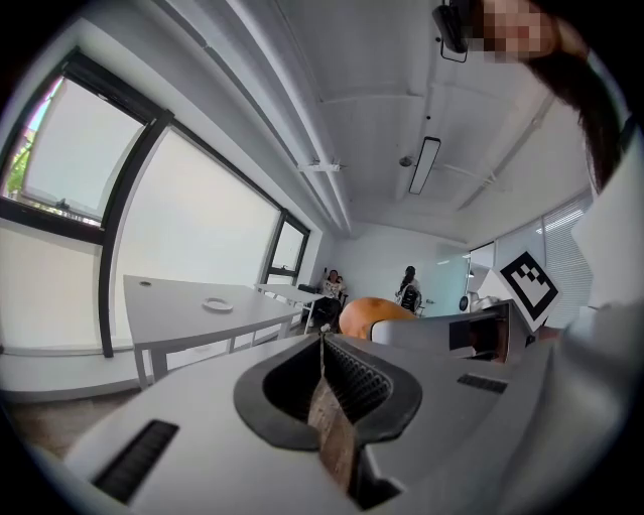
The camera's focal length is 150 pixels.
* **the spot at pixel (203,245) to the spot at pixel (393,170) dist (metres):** 3.23
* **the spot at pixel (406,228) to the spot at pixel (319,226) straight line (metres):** 2.14
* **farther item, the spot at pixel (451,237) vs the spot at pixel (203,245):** spot at pixel (451,237)
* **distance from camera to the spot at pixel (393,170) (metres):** 2.56
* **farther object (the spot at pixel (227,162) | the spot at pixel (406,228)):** spot at pixel (406,228)
